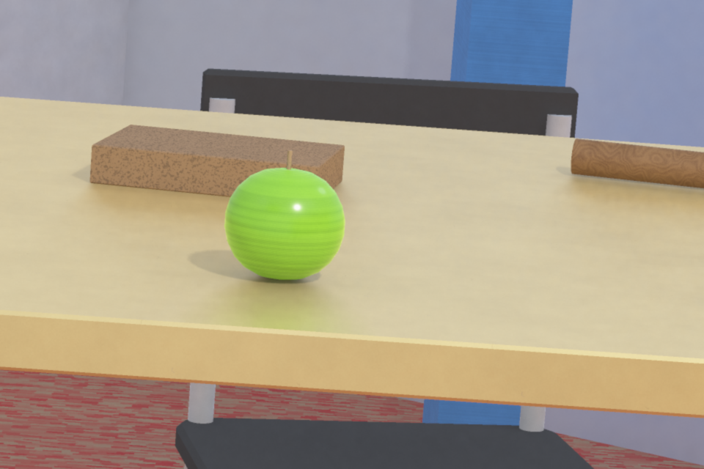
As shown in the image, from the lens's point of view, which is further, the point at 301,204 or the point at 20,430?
the point at 20,430

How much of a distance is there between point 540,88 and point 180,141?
138.5 centimetres

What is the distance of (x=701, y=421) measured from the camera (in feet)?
16.558

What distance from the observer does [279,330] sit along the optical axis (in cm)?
141.0

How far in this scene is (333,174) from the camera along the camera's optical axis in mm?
1846

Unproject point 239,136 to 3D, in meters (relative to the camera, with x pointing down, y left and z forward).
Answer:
(-0.064, 0.074, 1.885)

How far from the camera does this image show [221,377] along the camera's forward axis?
1.412 meters

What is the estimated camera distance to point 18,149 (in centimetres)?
192.5

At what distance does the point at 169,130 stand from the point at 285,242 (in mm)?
397

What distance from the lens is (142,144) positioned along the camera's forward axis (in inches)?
71.51

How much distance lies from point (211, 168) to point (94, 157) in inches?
2.95

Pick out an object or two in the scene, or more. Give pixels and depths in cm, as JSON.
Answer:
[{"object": "box", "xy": [203, 160], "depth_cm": 179.3}]

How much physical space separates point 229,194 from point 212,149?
0.039m

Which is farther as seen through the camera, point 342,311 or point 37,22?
point 37,22

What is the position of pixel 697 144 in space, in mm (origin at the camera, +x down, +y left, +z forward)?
(-156, -601, 4996)

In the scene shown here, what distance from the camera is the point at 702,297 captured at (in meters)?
1.578

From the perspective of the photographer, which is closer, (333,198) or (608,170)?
(333,198)

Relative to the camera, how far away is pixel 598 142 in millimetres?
1988
